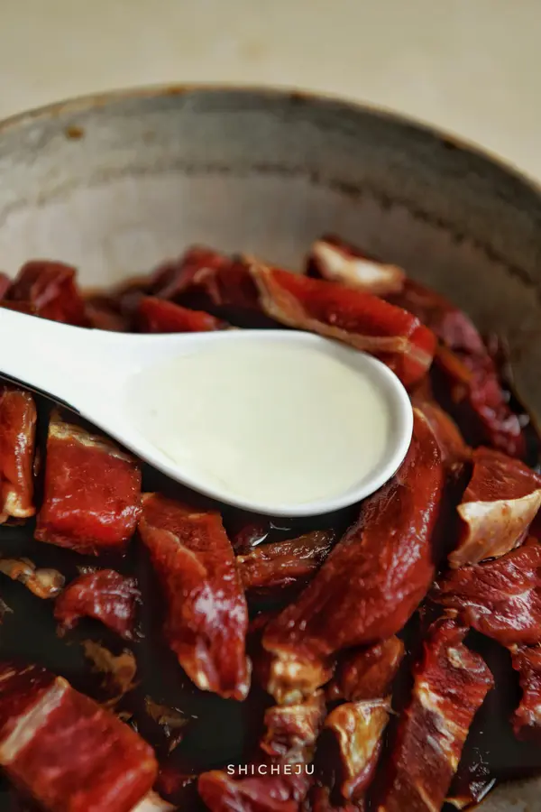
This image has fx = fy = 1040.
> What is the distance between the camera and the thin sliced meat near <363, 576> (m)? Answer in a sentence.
The camera is separated from the thin sliced meat near <363, 576> by 0.206 m.
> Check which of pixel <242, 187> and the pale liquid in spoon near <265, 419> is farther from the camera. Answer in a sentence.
Of pixel <242, 187> and the pale liquid in spoon near <265, 419>, the one with the larger depth is pixel <242, 187>.
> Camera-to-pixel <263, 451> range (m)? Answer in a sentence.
Pixel <263, 451> has a depth from the camera of 0.222 m.
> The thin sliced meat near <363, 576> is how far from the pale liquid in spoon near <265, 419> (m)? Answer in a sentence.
The real-world distance between the pale liquid in spoon near <265, 419> and the thin sliced meat near <363, 576> is approximately 0.041 m.
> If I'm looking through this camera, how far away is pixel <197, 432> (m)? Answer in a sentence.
The range from the camera to pixel <197, 432> is 0.225 m.
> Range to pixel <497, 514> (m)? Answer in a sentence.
The distance between the lens and pixel <497, 514> is 0.213 m.
